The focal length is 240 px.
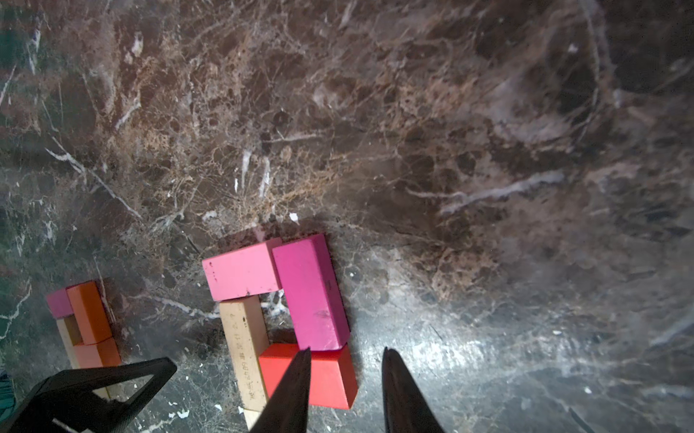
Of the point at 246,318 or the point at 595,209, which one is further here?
the point at 246,318

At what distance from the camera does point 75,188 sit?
0.834ft

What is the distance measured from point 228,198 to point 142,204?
0.103m

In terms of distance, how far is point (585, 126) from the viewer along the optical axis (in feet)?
0.302

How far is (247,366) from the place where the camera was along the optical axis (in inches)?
6.56

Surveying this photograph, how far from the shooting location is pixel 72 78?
225 mm

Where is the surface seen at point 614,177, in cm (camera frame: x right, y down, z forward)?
(10.2, -1.6, 9.1)

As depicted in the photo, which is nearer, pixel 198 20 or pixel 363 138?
pixel 363 138

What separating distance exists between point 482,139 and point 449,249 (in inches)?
1.92

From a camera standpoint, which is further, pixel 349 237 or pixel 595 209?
pixel 349 237

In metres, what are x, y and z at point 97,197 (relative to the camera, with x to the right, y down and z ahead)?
(-0.243, -0.023, 0.240)

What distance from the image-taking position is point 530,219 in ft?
0.339

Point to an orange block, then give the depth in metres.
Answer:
[88, 318], 0.256 metres

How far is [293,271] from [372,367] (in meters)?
0.071

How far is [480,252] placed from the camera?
113 millimetres

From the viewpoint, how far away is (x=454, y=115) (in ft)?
0.356

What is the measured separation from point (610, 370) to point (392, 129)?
13.3cm

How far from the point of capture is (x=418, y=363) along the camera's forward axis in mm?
133
